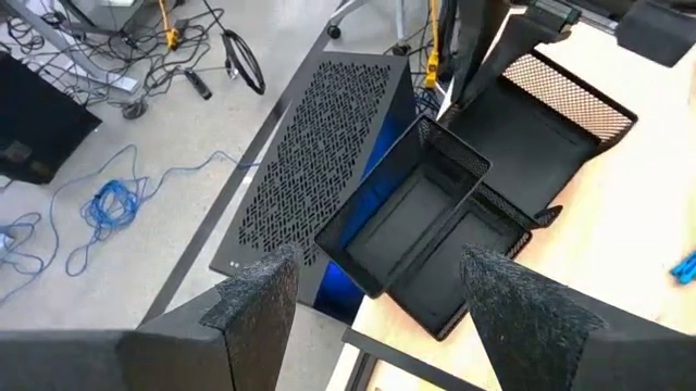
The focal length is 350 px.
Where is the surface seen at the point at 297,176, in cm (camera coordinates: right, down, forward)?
(-11.3, -4.8, 74.5)

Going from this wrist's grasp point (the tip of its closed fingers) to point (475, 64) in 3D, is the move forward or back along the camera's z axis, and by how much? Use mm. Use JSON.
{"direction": "forward", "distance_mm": 136}

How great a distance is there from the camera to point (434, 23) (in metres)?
1.095

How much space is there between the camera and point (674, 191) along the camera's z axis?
0.415 meters

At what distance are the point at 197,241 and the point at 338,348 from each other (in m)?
0.715

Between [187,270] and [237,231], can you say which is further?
[187,270]

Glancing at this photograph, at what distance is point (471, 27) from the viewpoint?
0.227m

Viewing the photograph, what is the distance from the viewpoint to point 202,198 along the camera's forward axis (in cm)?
150.5

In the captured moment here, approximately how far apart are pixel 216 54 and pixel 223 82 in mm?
232

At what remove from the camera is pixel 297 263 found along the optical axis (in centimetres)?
9.9

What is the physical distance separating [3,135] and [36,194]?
324 mm

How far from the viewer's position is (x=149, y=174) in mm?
1641

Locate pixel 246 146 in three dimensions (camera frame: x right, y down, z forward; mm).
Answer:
(-467, -238, 1573)

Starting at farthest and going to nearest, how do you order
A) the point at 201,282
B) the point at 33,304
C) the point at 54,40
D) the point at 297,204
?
the point at 54,40 > the point at 33,304 > the point at 201,282 > the point at 297,204

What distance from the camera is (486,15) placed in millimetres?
220

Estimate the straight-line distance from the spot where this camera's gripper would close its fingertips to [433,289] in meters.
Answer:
0.203

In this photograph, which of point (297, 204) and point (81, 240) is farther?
point (81, 240)

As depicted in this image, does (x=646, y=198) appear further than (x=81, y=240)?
No

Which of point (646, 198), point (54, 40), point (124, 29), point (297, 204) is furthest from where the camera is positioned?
point (124, 29)

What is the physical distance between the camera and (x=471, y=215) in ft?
1.005

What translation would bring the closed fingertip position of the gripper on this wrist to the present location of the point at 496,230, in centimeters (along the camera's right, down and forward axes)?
(11.4, 0.8, 18.9)

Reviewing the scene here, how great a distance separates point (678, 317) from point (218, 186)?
1.480 m

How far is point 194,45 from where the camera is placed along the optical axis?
200.1 centimetres

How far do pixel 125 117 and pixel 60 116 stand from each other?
0.287 meters

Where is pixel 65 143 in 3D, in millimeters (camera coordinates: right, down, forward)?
(-1486, -289, 1815)

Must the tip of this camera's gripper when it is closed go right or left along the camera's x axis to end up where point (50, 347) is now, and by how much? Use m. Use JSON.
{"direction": "left", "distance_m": 0.039}

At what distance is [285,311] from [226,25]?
2.302m
